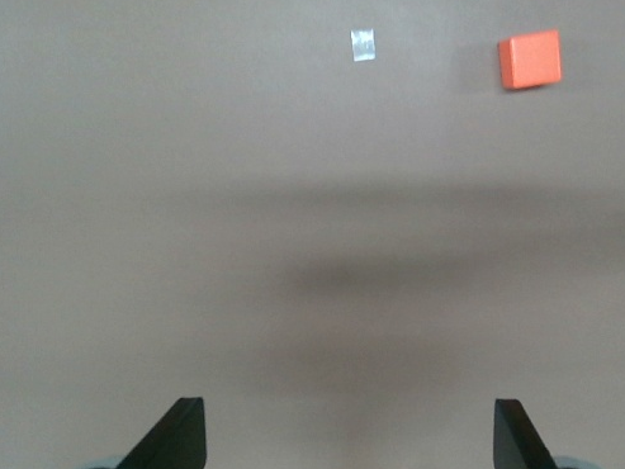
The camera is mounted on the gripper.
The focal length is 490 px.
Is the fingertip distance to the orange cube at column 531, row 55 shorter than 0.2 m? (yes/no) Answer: No.
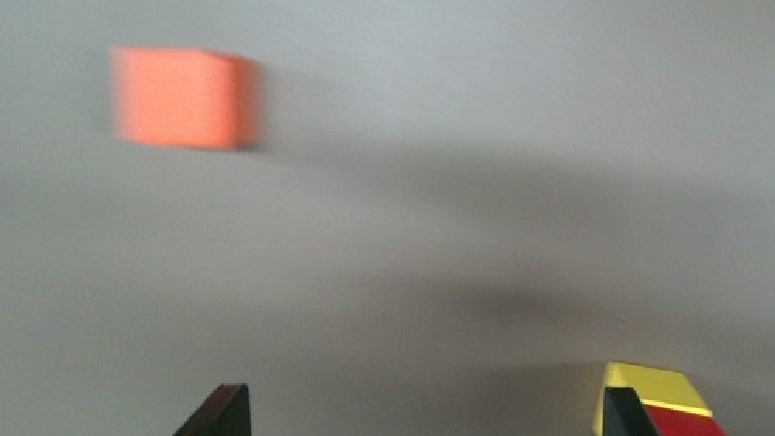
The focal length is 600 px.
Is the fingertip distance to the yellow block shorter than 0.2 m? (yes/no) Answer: No.
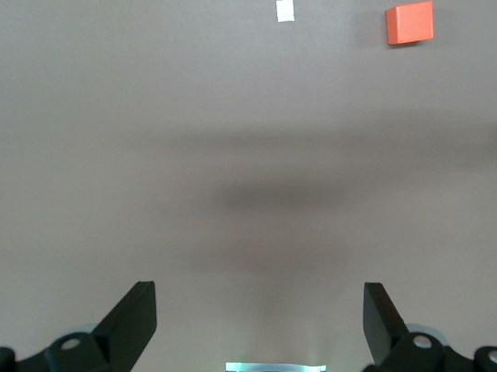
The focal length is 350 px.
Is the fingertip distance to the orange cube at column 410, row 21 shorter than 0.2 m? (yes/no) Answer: No.
